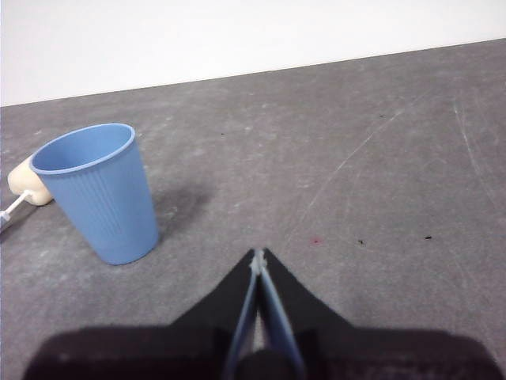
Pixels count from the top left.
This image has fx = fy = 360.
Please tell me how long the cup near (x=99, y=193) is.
4.7 in
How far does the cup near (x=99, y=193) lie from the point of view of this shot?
10.0 in
